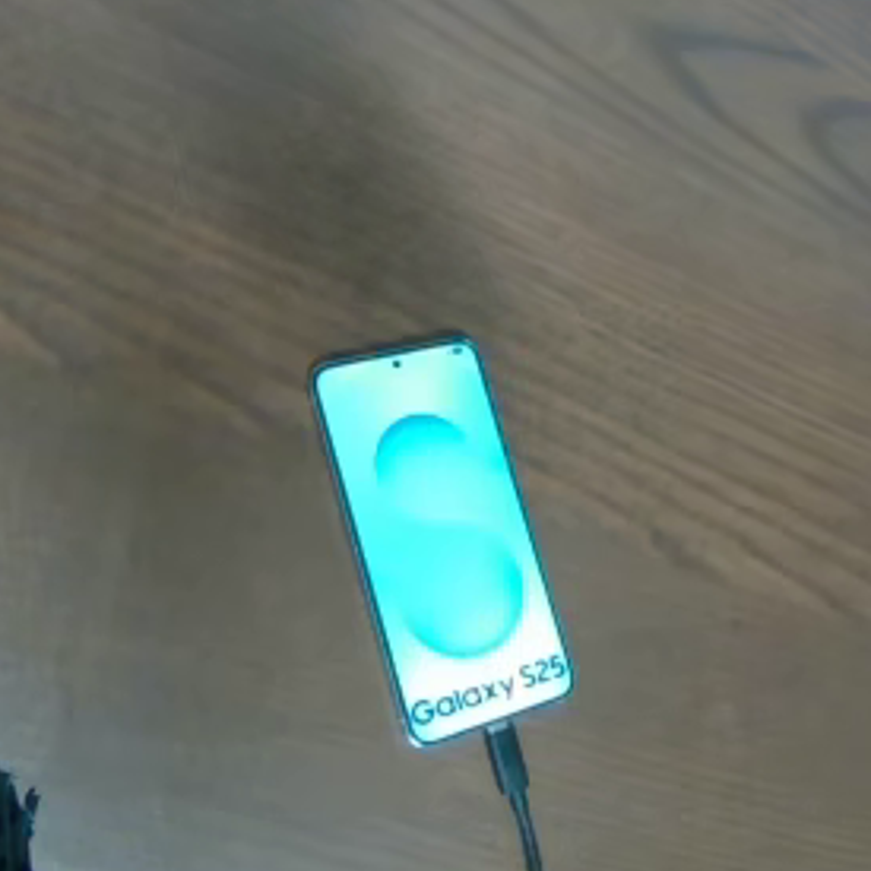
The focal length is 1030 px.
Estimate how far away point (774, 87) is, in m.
0.52
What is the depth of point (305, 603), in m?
0.37
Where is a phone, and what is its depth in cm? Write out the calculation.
Location: (448, 552)
Edge pixels: (383, 351), (495, 721)
Span in the image = sqrt((495 - 383)^2 + (721 - 351)^2) = 387 px
Real span: about 14.6 cm
Depth = focal length * real span / span in the image = 1030 * 14.6 / 387 = 38.9 cm
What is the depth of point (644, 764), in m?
0.41
